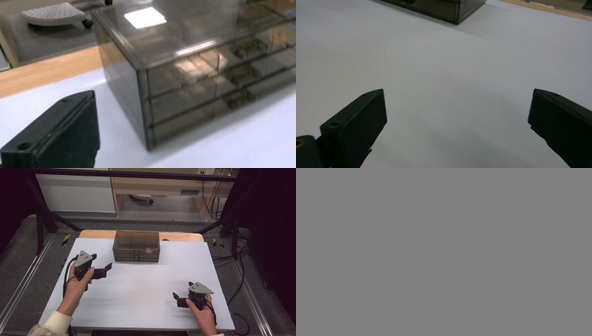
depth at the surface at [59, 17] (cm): 172.6
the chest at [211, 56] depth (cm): 24.1
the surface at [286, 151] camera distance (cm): 25.9
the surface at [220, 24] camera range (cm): 26.5
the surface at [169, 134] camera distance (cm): 27.5
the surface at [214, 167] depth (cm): 25.4
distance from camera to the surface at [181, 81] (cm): 24.0
